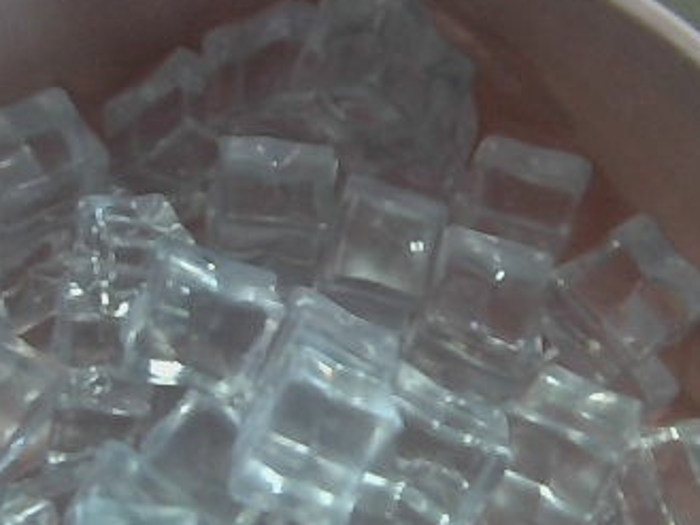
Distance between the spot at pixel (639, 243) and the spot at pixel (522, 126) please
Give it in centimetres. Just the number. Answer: 3.1
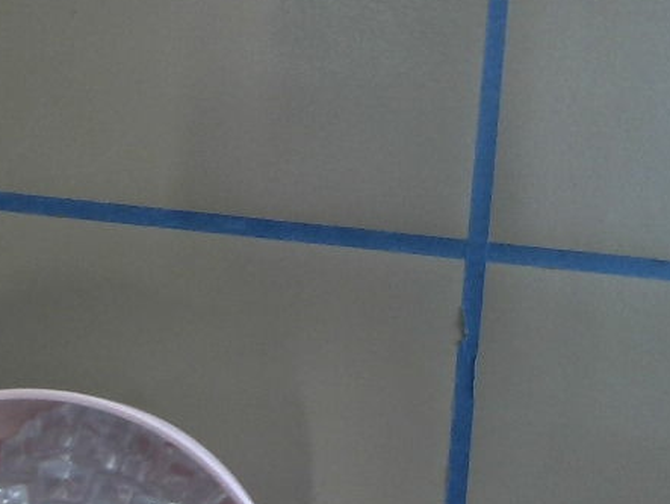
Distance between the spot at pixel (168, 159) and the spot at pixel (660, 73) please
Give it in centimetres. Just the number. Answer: 25.4
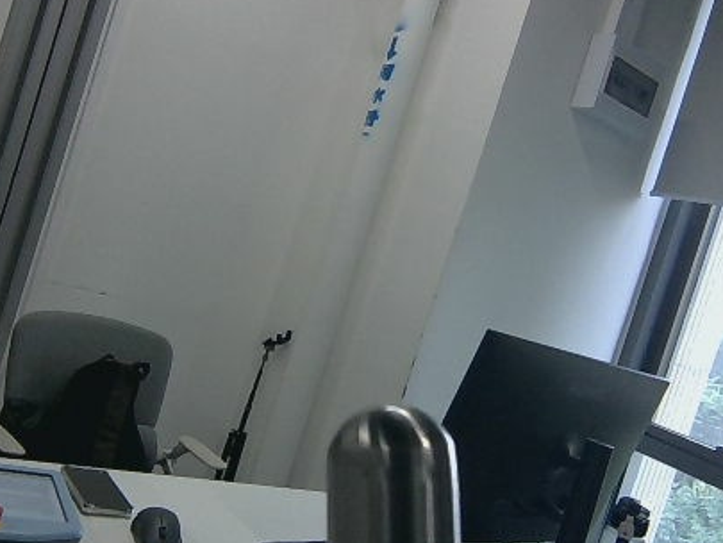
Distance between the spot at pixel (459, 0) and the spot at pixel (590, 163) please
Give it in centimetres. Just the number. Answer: 67.9
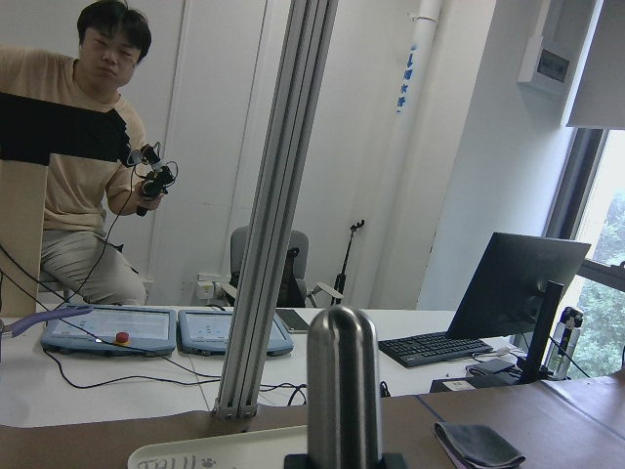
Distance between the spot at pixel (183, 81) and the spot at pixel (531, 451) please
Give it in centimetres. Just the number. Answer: 228.1
